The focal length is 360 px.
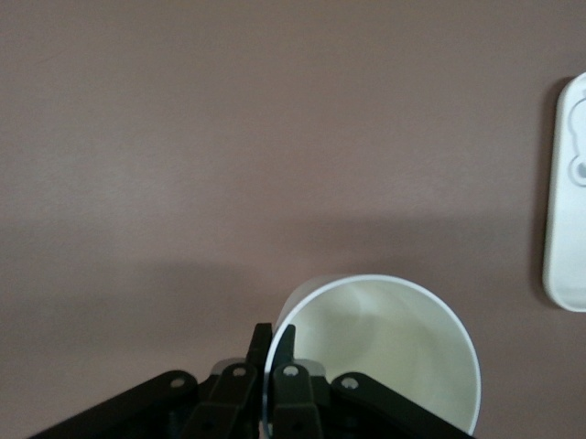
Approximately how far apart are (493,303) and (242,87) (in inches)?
11.85

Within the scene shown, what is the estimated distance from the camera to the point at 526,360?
0.336m

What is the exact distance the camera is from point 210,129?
298mm

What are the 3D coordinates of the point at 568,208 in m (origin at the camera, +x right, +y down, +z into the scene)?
(0.256, -0.014, 0.330)

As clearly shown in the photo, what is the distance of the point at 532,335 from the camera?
336mm

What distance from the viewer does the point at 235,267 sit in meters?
0.305

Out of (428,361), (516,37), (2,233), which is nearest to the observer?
(428,361)

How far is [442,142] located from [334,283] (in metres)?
0.239

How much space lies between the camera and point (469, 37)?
12.53 inches

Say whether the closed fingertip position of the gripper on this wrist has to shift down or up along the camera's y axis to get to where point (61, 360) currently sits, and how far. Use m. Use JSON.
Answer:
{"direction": "down", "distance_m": 0.052}

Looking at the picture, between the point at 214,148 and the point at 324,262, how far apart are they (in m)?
0.135

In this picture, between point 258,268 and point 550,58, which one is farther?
point 550,58

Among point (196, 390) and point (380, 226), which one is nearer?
point (196, 390)

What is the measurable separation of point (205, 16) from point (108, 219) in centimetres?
18.8

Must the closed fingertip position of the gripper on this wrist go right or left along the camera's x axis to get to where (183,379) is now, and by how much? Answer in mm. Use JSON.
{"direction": "left", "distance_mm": 25}

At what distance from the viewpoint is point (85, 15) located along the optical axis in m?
0.284

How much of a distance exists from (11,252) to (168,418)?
0.267 meters

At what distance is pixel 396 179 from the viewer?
1.037ft

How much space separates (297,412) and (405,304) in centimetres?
10.2

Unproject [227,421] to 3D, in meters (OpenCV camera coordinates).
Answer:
(-0.017, 0.049, 0.087)

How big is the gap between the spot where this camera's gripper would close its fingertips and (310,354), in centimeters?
4.3

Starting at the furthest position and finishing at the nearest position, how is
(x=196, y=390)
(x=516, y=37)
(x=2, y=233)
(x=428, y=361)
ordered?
(x=516, y=37)
(x=2, y=233)
(x=428, y=361)
(x=196, y=390)

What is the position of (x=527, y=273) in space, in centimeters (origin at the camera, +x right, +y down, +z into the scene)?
(21.9, 4.7, 33.3)

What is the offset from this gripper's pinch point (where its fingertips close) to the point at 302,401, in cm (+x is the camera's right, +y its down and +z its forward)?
(1.2, -1.2, -6.5)

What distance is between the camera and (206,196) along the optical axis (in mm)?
300

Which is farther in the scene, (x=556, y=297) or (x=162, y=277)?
(x=556, y=297)

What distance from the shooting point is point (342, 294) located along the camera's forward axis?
200 millimetres
